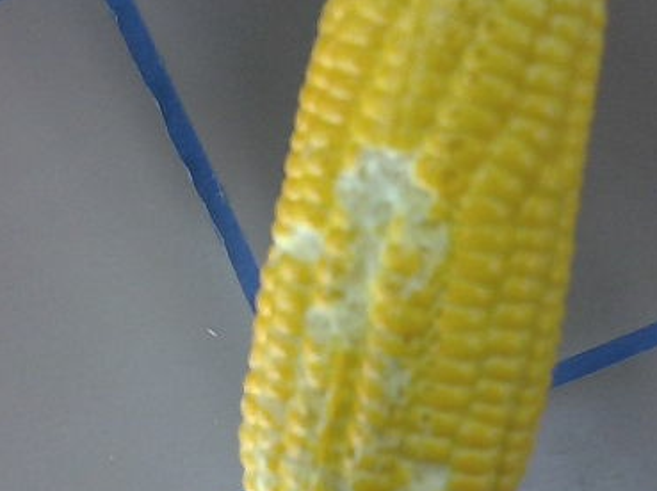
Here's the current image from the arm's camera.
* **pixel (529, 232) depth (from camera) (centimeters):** 11
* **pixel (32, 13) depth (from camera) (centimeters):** 33
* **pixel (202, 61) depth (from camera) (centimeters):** 33
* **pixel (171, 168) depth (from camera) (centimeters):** 34
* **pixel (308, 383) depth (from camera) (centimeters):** 12
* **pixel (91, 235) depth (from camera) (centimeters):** 35
